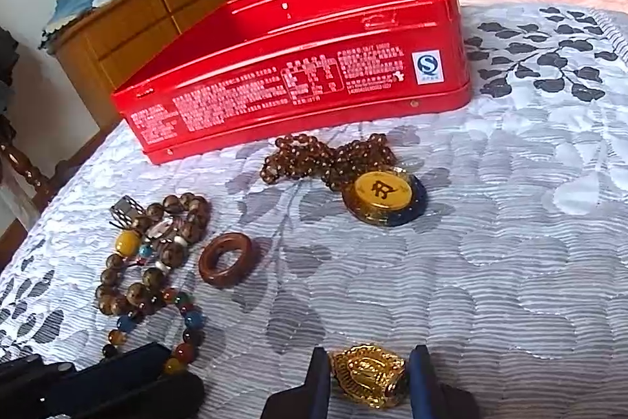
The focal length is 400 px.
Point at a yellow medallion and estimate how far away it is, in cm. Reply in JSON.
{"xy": [370, 374], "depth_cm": 12.0}
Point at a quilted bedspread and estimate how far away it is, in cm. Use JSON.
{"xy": [600, 269], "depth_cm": 13.1}
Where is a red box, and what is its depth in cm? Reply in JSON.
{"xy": [360, 41], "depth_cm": 19.1}
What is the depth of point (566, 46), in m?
0.248
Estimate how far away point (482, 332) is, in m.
0.129
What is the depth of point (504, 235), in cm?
15.3
